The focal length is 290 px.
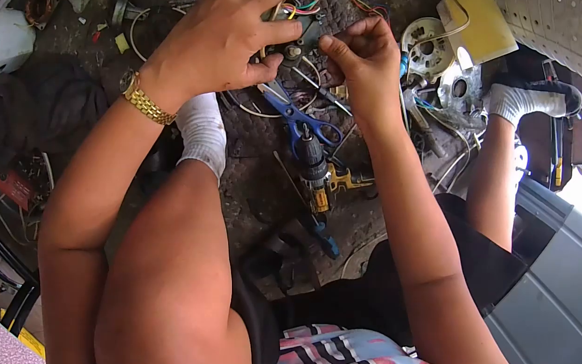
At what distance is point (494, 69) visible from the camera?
52.5 cm

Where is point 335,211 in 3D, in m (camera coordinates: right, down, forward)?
(0.101, 0.070, 0.665)

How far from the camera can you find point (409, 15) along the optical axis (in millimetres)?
453

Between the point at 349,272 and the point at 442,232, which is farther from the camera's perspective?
the point at 349,272

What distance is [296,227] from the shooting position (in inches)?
24.67

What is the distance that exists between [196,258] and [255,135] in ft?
1.141

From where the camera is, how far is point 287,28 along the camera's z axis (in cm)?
22.4

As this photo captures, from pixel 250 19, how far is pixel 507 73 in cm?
67.8

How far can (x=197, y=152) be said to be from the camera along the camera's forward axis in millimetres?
402

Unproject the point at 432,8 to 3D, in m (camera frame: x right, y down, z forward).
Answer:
(0.280, -0.333, 0.440)

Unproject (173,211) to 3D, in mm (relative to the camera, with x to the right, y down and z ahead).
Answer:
(-111, 30, 258)

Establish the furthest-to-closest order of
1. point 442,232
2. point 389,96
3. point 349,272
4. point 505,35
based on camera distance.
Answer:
point 349,272, point 505,35, point 442,232, point 389,96

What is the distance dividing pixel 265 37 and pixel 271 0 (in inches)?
1.31

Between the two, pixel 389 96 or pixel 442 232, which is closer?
pixel 389 96

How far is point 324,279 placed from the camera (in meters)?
0.774

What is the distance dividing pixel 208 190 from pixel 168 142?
201 mm

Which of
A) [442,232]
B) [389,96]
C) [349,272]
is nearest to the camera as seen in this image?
[389,96]

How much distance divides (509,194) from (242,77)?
498 mm

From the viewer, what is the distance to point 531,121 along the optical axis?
0.576 meters

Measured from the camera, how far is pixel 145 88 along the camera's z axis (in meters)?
0.212

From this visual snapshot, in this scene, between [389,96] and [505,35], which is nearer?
[389,96]

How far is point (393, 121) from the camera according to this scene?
266mm

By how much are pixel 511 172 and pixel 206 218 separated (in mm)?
530
